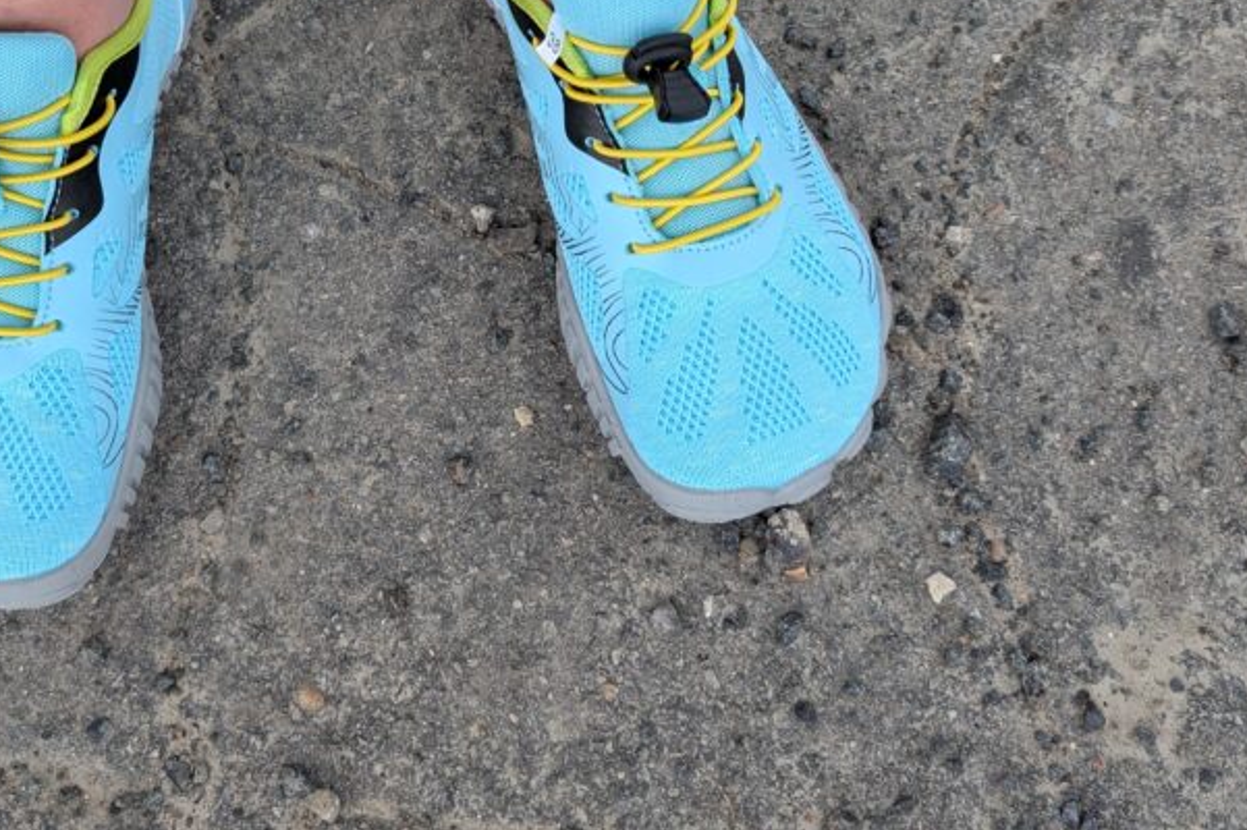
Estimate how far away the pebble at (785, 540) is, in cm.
46.1
